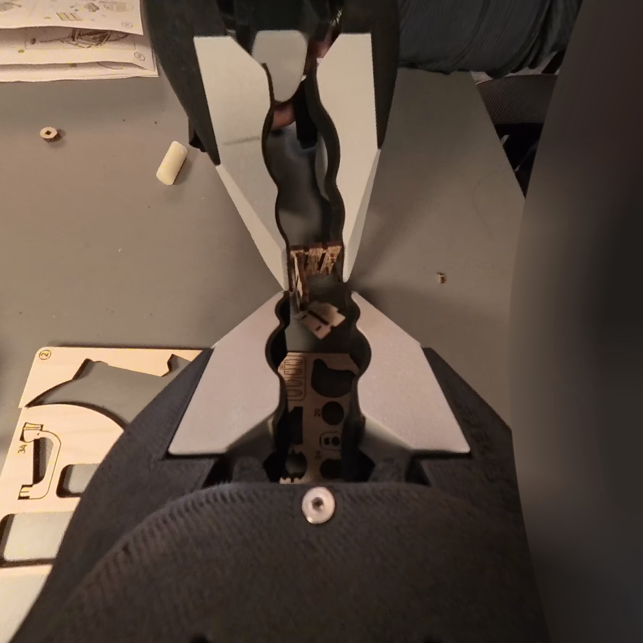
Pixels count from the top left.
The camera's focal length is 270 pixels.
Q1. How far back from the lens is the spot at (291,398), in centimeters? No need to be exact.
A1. 14 cm

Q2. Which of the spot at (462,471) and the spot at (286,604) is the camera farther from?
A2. the spot at (462,471)

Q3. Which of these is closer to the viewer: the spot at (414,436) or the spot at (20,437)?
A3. the spot at (414,436)

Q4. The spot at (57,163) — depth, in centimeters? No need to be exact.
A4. 16 cm

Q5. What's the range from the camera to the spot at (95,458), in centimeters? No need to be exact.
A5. 12 cm

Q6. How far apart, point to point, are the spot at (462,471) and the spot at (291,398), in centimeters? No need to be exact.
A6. 9 cm

